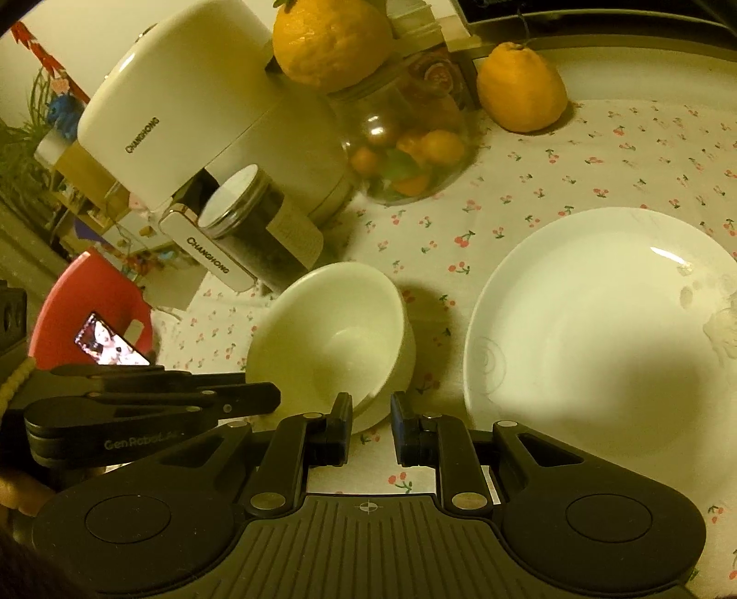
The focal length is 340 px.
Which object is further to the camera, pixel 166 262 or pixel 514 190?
pixel 166 262

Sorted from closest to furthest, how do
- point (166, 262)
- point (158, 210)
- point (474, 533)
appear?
point (474, 533)
point (158, 210)
point (166, 262)

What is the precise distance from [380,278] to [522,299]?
83 millimetres

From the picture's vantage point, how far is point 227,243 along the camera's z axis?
25.4 cm

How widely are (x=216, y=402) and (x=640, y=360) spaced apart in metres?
0.217

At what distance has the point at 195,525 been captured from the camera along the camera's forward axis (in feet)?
0.151

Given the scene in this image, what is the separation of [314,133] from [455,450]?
328 millimetres

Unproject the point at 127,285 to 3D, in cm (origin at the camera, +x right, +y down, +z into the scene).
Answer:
(-44.6, -6.0, 50.4)

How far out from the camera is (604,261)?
0.577 feet

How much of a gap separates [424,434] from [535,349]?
11.5 centimetres

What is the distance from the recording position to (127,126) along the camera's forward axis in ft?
0.708

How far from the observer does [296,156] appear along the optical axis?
0.298m

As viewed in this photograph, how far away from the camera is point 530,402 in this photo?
0.165 metres

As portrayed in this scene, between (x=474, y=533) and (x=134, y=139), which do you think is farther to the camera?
(x=134, y=139)

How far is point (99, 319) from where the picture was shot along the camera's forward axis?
450 millimetres

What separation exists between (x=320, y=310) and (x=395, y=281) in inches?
3.12

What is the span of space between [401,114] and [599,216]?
19.5cm

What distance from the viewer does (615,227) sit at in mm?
164

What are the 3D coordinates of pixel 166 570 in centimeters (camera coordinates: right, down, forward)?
(-3.2, 3.8, 3.5)

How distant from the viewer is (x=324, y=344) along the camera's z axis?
0.216 meters

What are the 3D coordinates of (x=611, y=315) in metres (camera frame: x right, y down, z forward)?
(0.136, -0.002, 0.163)

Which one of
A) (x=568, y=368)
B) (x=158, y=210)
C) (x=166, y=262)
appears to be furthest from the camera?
(x=166, y=262)

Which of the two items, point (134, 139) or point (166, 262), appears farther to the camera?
point (166, 262)
